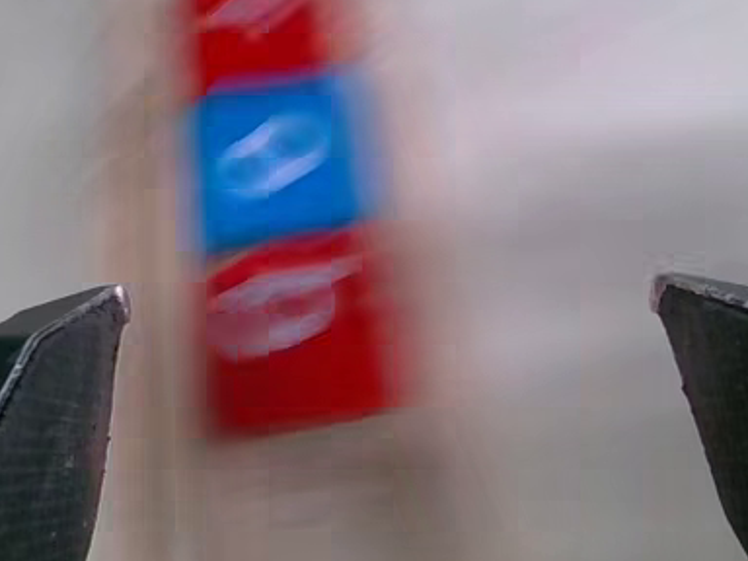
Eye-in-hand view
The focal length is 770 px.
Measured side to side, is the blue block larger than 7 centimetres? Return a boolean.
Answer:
False
